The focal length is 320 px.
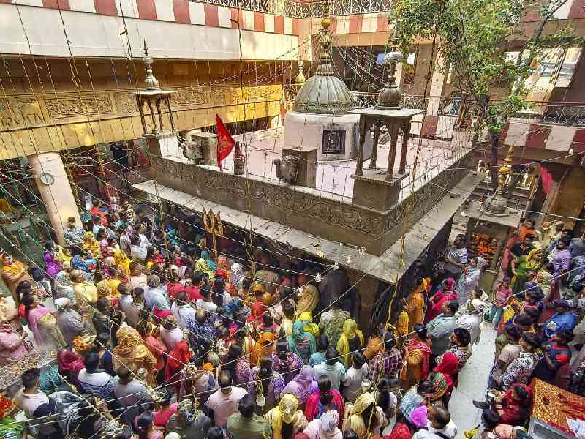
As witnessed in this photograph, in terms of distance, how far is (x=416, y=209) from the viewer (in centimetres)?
797

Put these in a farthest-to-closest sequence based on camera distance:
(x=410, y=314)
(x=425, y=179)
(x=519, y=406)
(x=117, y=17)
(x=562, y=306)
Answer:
(x=117, y=17) > (x=425, y=179) > (x=410, y=314) > (x=562, y=306) > (x=519, y=406)

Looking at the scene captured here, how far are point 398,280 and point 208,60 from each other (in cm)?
1158

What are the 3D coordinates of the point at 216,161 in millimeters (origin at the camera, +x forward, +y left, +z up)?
(9678, 2313, 1779)

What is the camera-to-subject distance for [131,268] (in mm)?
6845

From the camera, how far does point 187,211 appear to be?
10.2 metres

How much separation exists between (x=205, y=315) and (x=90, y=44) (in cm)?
891

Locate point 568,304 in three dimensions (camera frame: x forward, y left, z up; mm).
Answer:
(5837, -5115, -1578)

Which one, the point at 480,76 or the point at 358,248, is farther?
the point at 480,76

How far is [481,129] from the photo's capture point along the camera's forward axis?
11.0m

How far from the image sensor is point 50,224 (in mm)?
11000

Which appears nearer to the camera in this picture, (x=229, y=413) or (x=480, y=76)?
(x=229, y=413)

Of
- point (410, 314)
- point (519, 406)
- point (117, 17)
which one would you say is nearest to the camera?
point (519, 406)

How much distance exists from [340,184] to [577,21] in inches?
414

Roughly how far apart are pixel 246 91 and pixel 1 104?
9801 millimetres

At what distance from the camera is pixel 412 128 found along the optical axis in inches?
598

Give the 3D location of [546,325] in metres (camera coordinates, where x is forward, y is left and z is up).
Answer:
(5.46, -4.41, -1.84)

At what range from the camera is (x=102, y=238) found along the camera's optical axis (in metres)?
8.63

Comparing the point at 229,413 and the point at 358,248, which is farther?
the point at 358,248

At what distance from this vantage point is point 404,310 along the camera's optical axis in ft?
22.6

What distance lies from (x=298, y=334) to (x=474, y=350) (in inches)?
176

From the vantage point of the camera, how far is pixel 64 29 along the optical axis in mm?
8509

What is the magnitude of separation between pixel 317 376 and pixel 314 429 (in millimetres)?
918
